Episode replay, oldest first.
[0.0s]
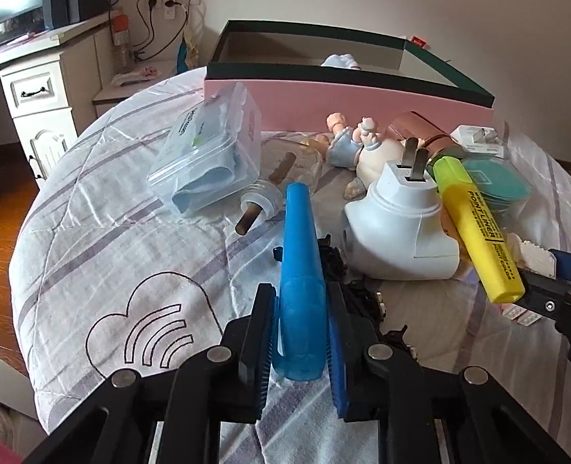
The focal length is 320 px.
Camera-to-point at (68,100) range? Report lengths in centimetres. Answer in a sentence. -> The depth is 78.8 centimeters.
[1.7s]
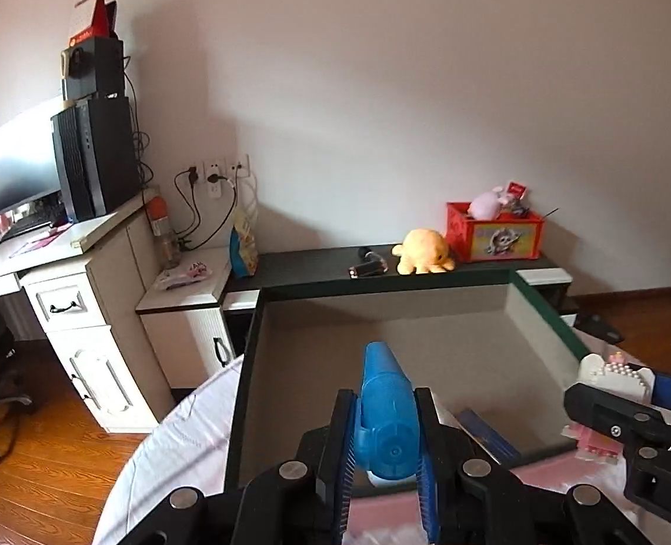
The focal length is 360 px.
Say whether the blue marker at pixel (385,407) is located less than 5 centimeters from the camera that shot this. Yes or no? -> no
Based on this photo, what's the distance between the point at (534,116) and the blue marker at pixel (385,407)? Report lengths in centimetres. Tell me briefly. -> Somewhere around 150.1 centimeters.
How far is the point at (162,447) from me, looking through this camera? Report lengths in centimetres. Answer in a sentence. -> It's roughly 25.5 centimeters from the lens.
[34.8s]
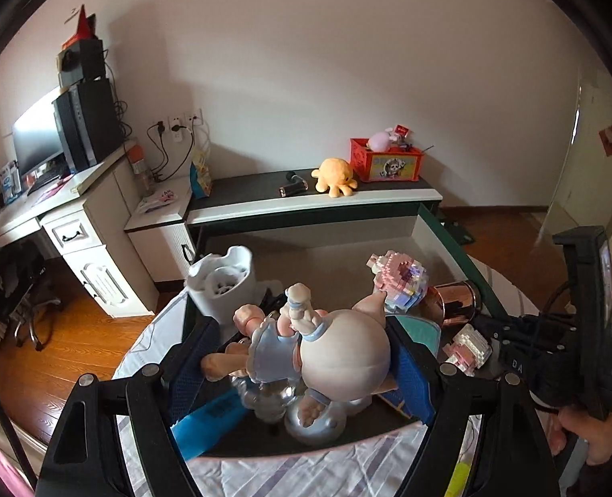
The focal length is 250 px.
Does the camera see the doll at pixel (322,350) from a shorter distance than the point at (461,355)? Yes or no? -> yes
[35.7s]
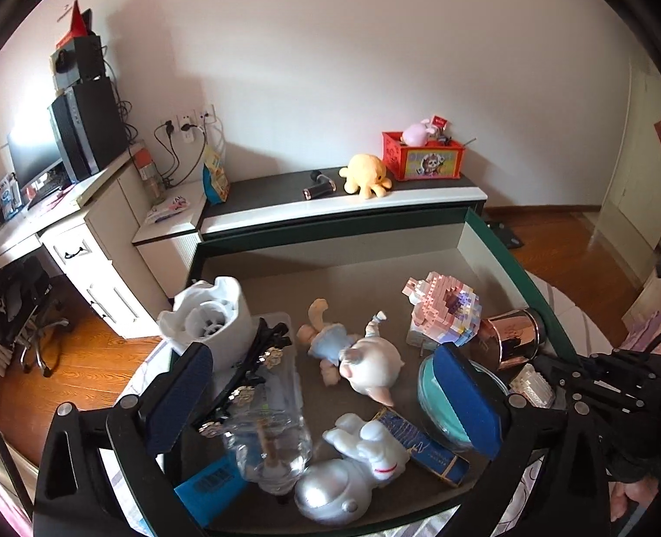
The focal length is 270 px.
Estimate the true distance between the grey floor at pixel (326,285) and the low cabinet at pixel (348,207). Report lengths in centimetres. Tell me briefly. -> Somewhere around 71.5 centimeters.
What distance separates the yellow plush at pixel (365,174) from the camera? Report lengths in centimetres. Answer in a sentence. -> It's about 94.5 centimeters away.
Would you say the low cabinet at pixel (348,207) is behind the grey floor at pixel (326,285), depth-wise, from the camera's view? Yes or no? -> yes
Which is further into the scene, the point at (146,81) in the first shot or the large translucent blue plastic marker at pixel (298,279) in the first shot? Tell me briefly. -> Probably the point at (146,81) in the first shot.
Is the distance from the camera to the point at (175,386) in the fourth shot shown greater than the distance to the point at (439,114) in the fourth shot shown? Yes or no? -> no
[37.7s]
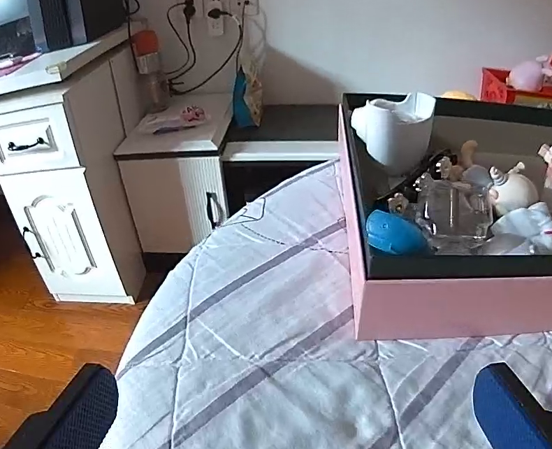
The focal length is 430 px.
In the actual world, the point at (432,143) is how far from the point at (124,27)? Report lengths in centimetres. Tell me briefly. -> Estimated: 107.5 centimeters.
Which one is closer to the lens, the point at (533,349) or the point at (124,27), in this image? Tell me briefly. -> Looks like the point at (533,349).
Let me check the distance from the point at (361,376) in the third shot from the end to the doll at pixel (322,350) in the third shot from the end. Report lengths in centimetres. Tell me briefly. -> 1.6 centimeters or so.
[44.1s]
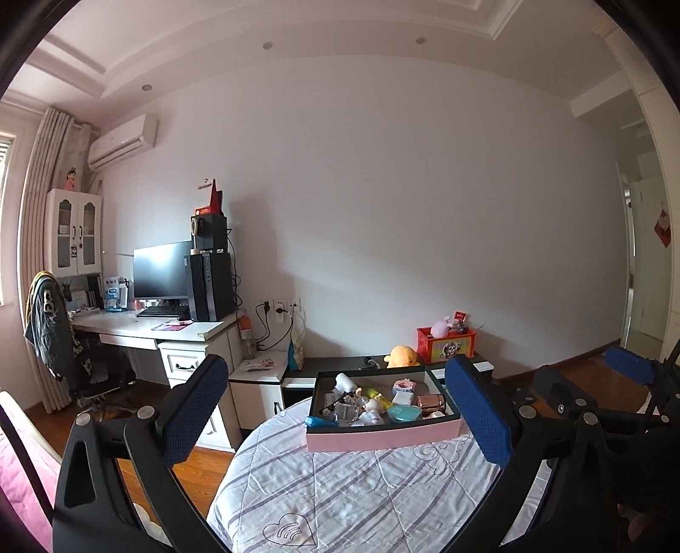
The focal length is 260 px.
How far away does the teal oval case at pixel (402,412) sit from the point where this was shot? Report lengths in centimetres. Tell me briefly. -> 45.4 centimeters.
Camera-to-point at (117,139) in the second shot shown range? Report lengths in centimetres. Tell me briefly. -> About 99.2 centimeters from the camera.
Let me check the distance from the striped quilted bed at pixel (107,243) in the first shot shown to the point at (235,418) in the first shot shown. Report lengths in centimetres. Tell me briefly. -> About 13.2 centimeters apart.
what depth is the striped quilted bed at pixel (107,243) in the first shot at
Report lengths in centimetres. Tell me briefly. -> Estimated at 15.6 centimeters.
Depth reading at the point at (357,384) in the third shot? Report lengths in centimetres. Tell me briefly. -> Around 7.4 centimeters.
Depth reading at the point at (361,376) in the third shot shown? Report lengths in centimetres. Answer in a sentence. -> I'd say 7.4 centimeters.
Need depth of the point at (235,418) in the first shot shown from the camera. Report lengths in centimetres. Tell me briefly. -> Maybe 6.4 centimeters.
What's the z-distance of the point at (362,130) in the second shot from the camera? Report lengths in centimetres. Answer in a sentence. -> That's 122.0 centimeters.
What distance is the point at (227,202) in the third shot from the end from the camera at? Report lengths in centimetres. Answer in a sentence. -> That's 101.5 centimeters.
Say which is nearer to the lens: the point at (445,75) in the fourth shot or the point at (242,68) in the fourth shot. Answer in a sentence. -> That would be the point at (242,68) in the fourth shot.
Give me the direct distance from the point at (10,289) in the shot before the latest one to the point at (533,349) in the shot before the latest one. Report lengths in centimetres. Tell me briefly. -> Straight line: 155.5 centimeters.
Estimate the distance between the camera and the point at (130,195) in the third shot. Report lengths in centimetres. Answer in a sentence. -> It's 90.4 centimeters away.
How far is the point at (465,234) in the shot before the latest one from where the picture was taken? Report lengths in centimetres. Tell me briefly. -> About 24.4 centimeters.
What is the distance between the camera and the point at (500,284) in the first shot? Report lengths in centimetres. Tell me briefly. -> 12.5 centimeters.
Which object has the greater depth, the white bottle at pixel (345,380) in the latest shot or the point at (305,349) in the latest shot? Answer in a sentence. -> The point at (305,349) in the latest shot is farther.
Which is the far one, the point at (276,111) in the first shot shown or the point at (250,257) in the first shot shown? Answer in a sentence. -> The point at (276,111) in the first shot shown is more distant.
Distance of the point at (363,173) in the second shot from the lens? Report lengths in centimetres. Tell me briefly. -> 128.6 centimeters.
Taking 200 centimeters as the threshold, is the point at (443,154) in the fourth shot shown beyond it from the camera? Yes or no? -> no
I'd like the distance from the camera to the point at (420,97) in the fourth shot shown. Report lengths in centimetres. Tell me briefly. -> 100.9 centimeters or so.
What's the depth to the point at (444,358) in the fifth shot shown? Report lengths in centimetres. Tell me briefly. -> About 21.5 centimeters from the camera.
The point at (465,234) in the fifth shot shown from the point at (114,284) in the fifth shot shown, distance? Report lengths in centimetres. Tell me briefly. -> Best guess: 112.7 centimeters.
